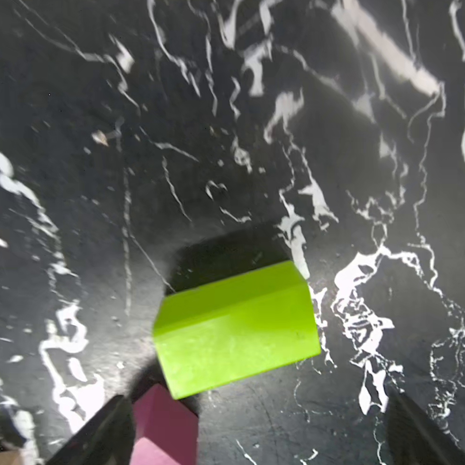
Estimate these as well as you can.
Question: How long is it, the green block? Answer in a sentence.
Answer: The estimate for the length of the green block is 6.0 cm.

